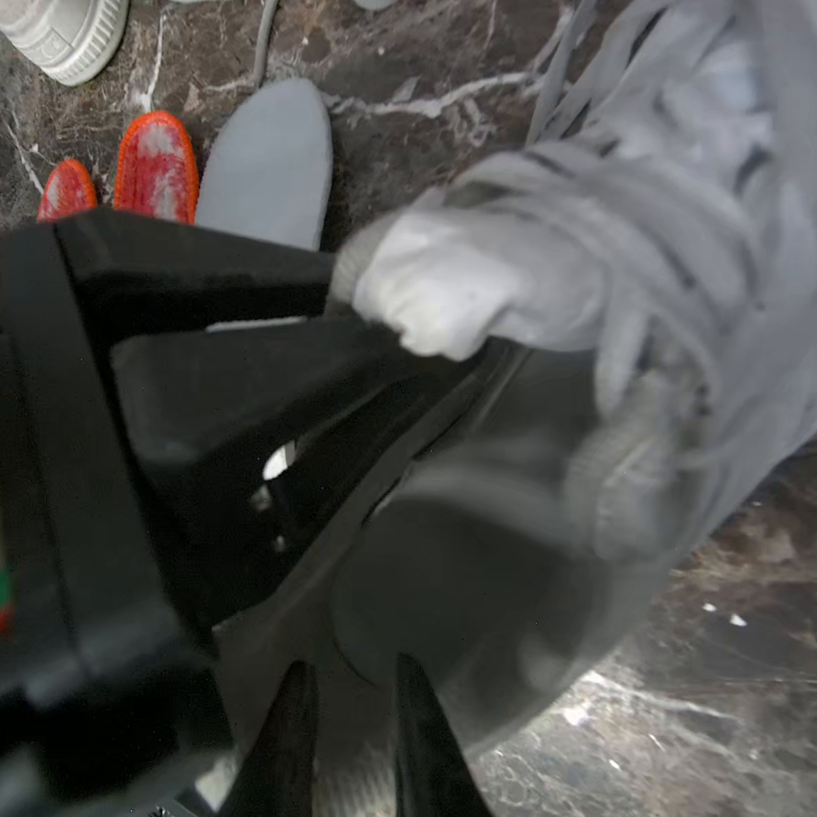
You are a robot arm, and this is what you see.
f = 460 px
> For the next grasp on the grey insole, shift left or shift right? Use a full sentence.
With the gripper as reference, the grey insole sits to the left.
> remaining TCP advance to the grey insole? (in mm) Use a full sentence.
The forward distance from the fingertips along the approach axis to the grey insole is 197 mm.
